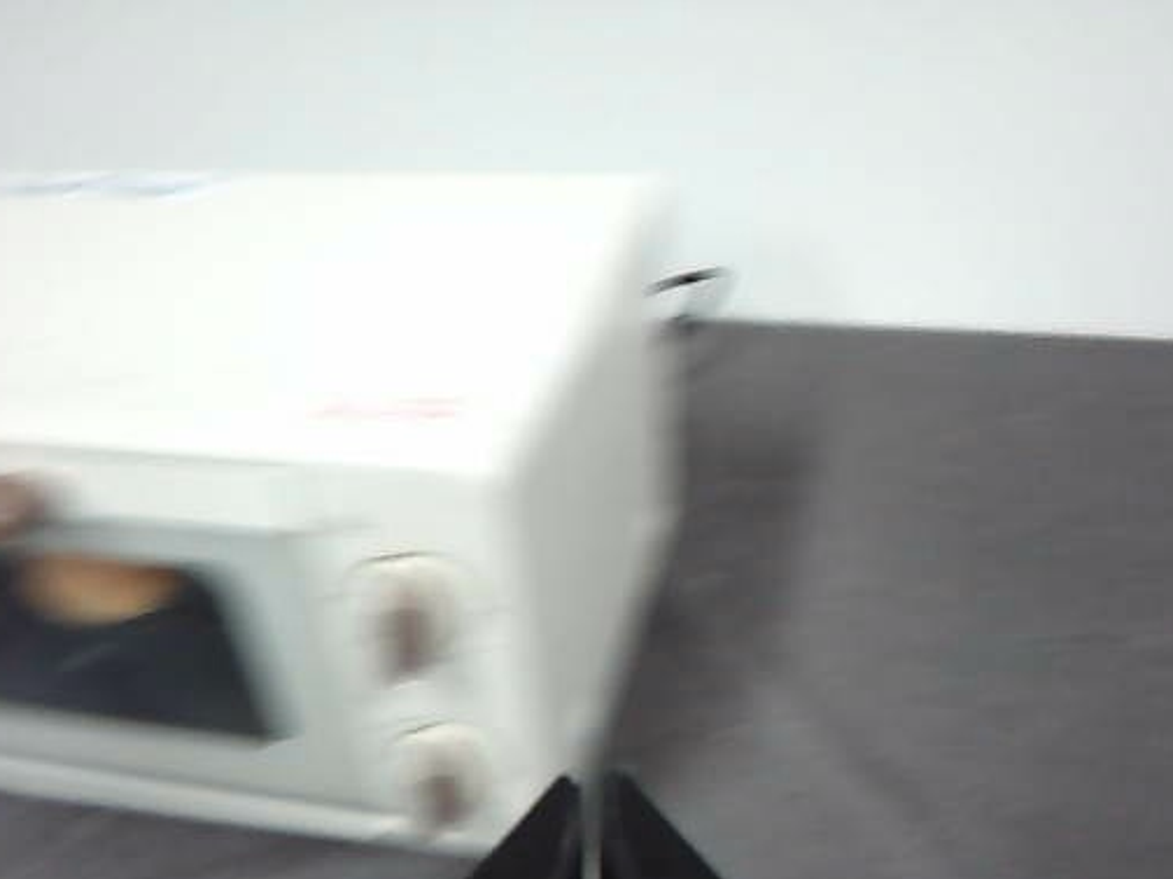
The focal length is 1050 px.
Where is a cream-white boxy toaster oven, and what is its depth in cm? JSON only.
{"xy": [253, 490], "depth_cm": 30.1}
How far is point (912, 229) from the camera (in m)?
0.670
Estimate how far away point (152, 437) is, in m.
0.303
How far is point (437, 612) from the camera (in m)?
0.315
